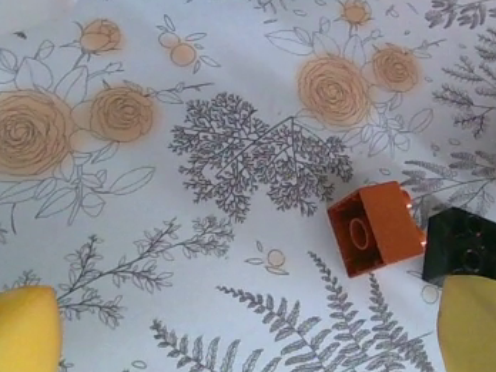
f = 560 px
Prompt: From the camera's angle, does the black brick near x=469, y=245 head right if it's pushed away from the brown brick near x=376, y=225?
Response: Yes.

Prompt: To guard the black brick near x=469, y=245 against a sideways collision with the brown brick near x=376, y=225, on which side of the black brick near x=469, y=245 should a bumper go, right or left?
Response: Left.

